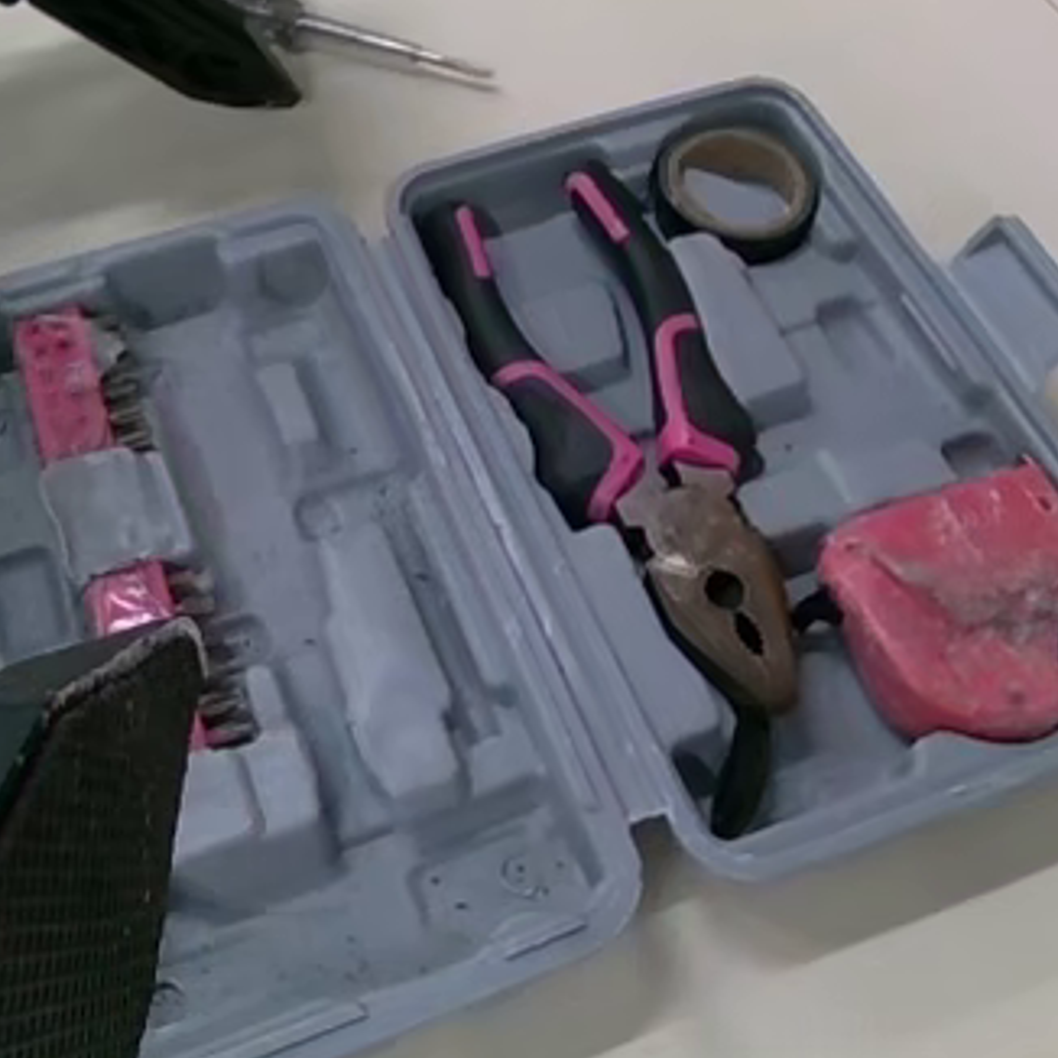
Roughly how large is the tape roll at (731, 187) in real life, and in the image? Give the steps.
True span ≈ 4.3 cm
Opposite edges: (658, 163), (812, 215)
Apparent span = sqrt((812 - 658)^2 + (215 - 163)^2) = 163 px
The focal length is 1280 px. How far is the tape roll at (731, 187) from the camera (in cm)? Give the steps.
Distance = focal length * true span / apparent span = 1280 * 4.3 / 163 = 33.8 cm
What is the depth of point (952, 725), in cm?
25.0
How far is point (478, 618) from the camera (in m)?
0.268
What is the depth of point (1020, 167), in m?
0.360
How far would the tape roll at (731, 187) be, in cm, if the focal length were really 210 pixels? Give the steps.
Distance = focal length * true span / apparent span = 210 * 4.3 / 163 = 5.5 cm
